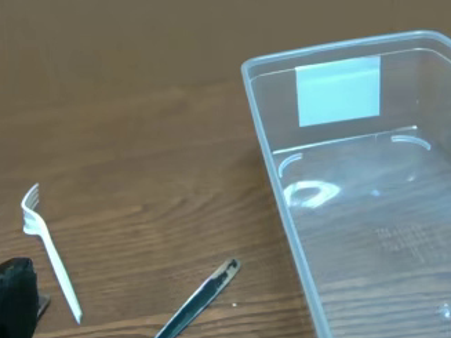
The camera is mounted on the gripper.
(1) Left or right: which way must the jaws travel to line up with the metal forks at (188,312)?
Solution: Left
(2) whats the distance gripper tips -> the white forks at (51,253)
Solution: Around 31.8 centimetres
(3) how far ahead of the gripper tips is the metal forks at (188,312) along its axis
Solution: Around 13.9 centimetres
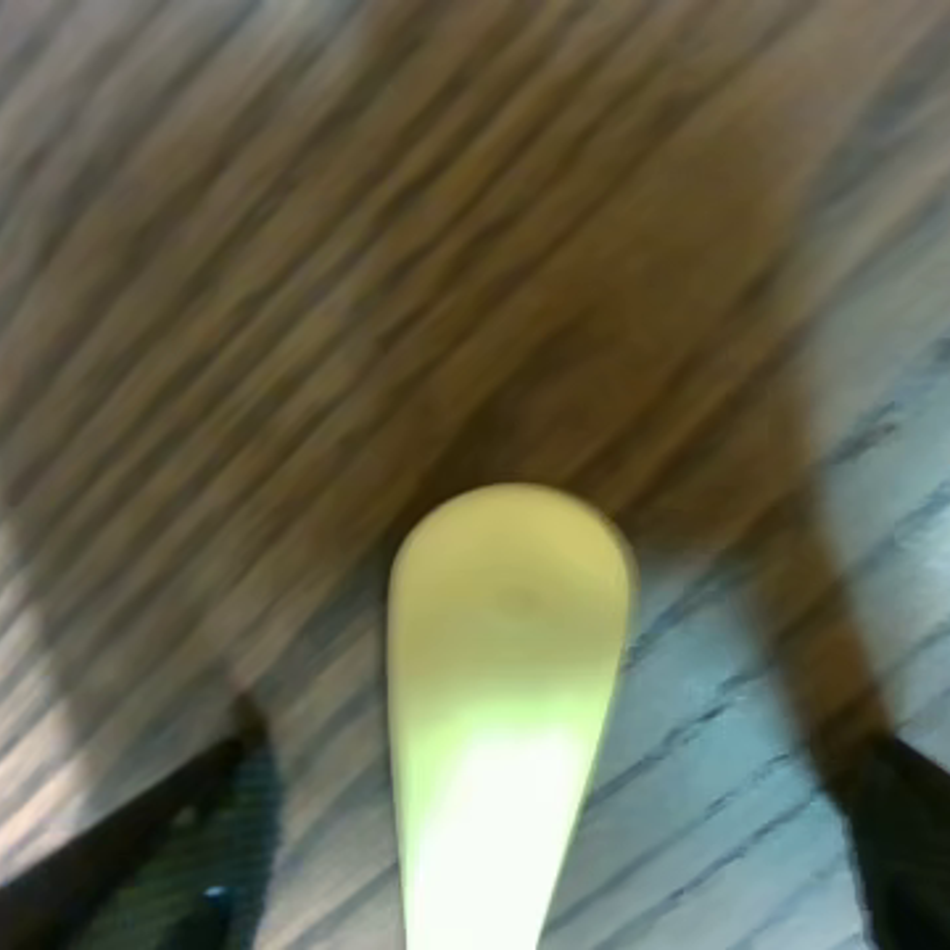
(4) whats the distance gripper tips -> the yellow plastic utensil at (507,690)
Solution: Around 1.9 centimetres
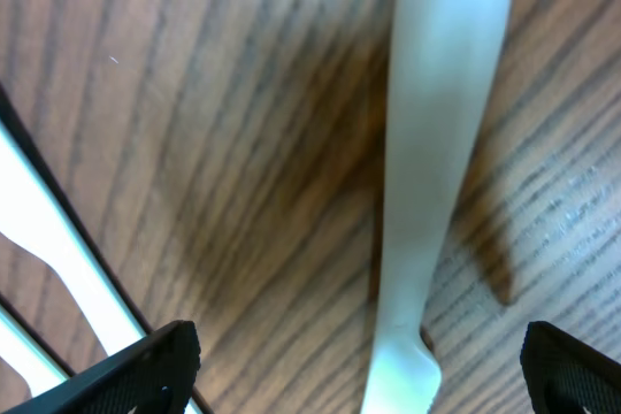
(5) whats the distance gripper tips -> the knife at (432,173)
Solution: Around 4.7 centimetres
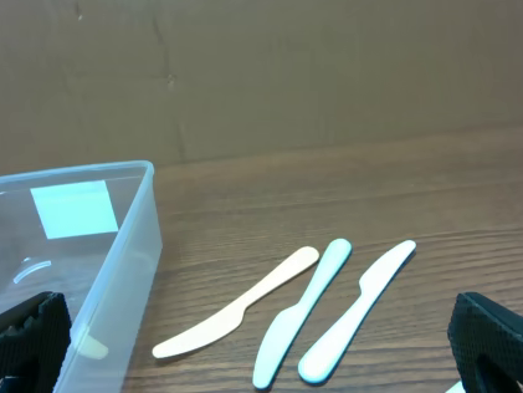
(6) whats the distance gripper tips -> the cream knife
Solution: Around 26.7 centimetres
